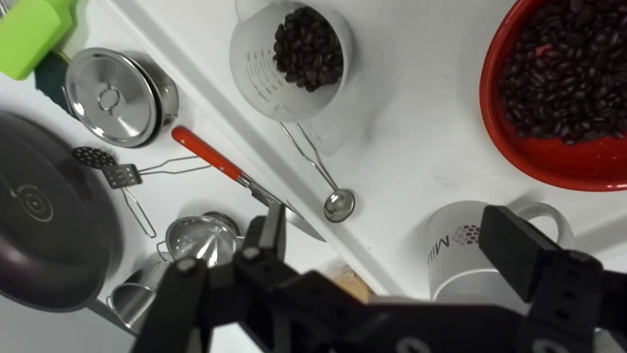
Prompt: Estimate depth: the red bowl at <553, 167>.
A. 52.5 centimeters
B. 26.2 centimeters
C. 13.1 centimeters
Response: B

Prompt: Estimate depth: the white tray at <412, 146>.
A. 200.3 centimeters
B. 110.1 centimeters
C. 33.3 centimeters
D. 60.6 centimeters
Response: C

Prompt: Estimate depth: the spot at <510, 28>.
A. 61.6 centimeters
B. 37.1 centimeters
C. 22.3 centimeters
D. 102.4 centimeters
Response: C

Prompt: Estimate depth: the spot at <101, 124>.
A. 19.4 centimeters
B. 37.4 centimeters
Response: B

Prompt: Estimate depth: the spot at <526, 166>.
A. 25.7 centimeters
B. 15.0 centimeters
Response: A

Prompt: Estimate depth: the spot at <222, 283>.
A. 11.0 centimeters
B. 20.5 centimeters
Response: A

